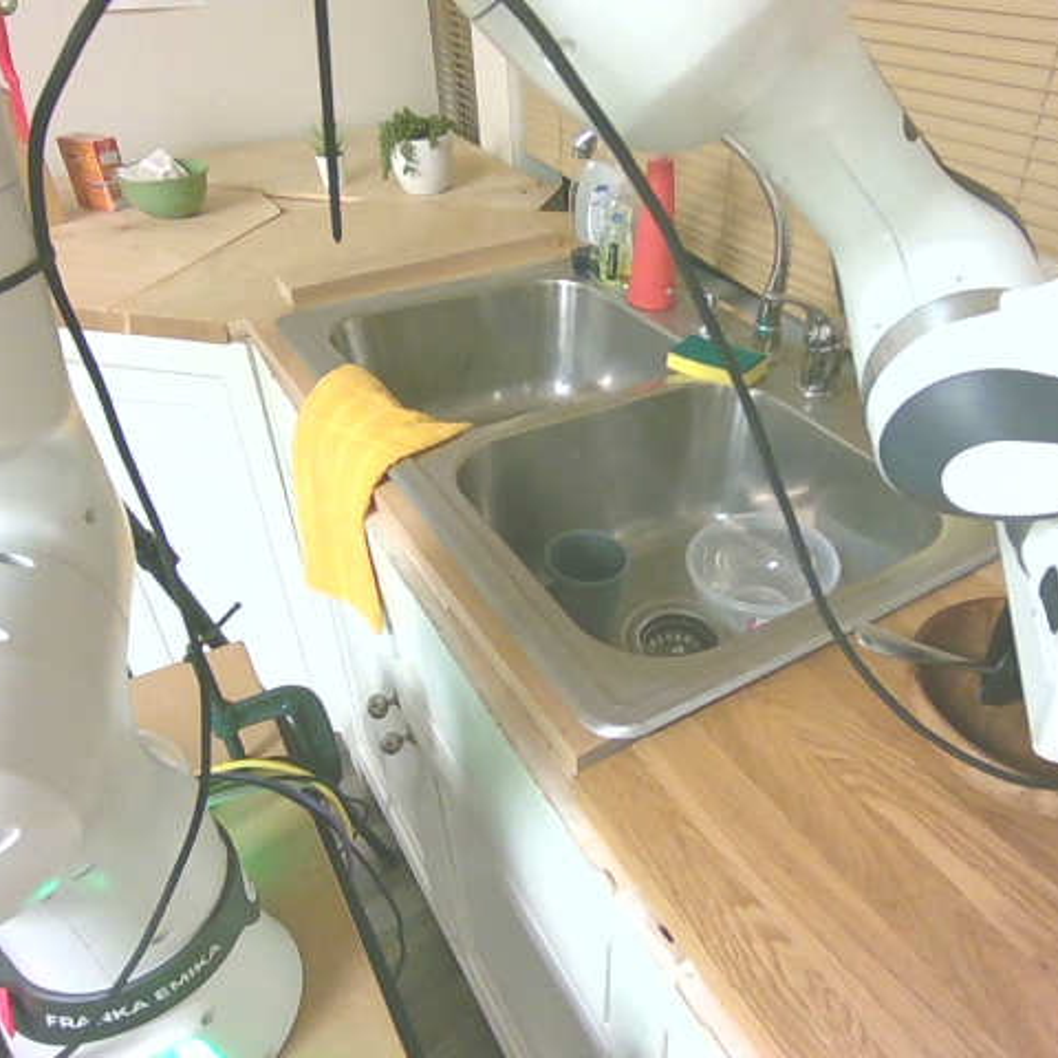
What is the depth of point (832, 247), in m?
0.438
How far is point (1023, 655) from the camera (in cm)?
49.0
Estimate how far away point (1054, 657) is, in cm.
42.5
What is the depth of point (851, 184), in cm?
39.9
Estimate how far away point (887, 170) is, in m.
0.395
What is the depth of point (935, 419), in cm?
35.5
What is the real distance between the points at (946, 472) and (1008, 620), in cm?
22.5
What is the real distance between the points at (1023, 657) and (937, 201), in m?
0.255
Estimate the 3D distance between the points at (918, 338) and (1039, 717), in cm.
22.2
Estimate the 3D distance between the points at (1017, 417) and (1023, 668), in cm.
20.4
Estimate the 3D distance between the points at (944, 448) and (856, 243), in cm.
12.9
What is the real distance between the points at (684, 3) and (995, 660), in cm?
46.3
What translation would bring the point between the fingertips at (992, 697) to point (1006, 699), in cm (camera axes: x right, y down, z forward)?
0.1, -0.2, -1.7
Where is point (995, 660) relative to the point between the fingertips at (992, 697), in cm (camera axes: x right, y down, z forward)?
-1.2, -3.0, -3.0
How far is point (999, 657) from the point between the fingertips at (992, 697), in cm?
5.3
